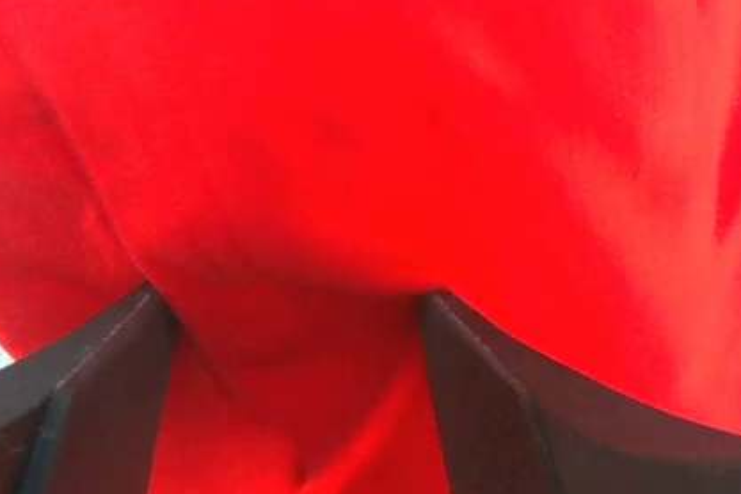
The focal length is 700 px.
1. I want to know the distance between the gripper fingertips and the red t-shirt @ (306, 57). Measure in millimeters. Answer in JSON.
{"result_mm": 52}
